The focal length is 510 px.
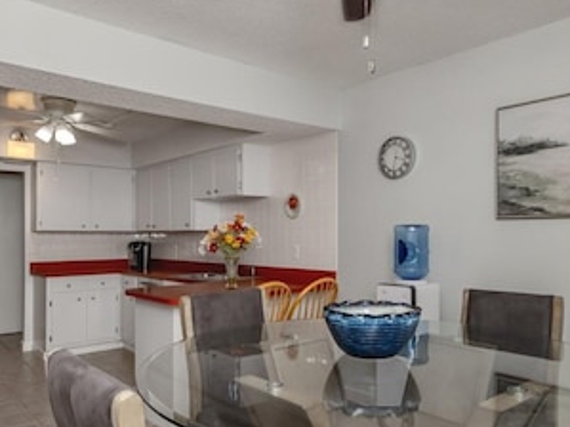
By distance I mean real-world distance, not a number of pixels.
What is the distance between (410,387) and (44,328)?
4.67 meters

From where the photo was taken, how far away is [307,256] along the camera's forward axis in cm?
425

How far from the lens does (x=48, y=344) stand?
16.6 ft

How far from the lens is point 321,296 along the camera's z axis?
3808 mm

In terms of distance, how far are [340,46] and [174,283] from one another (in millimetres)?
2947

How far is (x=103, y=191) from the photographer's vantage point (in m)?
5.93

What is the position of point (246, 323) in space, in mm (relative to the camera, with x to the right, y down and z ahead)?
(-199, 569, 2528)

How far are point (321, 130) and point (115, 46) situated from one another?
171cm

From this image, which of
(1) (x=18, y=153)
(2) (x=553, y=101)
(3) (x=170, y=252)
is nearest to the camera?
(2) (x=553, y=101)

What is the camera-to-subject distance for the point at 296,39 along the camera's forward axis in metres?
3.07

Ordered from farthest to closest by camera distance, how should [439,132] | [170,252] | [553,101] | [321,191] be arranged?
[170,252] → [321,191] → [439,132] → [553,101]

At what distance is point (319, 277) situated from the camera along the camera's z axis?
4080 mm

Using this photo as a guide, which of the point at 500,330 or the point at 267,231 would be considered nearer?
the point at 500,330

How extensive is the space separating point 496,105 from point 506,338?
140 centimetres

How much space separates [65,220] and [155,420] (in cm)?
309

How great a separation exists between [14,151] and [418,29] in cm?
403

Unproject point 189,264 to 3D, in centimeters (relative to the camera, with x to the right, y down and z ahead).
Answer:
(-110, 61, 574)

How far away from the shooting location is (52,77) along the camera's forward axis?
263cm

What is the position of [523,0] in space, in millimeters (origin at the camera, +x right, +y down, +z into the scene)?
(1120, -972, 2692)

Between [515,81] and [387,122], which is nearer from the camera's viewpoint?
[515,81]

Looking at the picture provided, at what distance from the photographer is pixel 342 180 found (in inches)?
158

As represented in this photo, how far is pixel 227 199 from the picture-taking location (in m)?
5.10

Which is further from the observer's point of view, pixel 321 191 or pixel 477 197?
pixel 321 191
